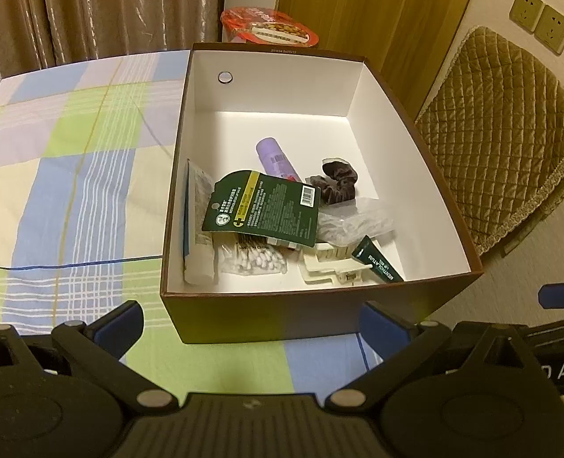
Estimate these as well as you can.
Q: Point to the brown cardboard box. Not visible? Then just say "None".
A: x=258, y=318
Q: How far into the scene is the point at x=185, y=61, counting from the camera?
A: 21.4 inches
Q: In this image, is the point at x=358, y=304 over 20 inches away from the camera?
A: No
